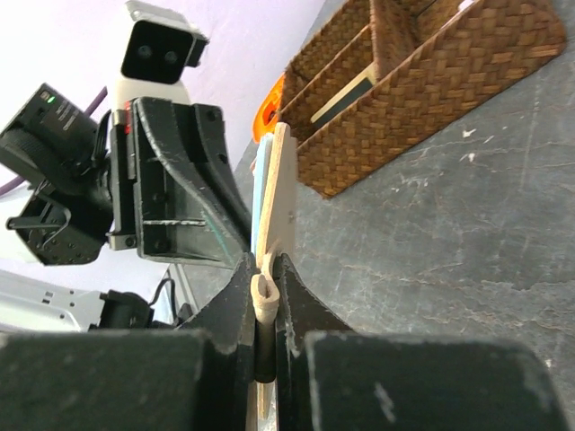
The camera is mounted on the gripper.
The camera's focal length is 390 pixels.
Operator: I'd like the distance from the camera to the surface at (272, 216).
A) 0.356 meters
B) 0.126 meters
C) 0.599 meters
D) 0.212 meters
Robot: B
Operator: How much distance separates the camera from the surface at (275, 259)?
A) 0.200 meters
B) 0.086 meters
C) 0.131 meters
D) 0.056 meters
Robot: C
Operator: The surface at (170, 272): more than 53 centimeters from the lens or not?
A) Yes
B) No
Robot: A
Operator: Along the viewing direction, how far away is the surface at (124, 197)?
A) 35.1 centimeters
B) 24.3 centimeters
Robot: B
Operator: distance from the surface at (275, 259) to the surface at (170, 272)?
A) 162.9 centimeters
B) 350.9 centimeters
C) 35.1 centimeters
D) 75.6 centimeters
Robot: D
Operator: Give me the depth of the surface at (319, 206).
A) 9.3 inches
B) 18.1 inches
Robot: B
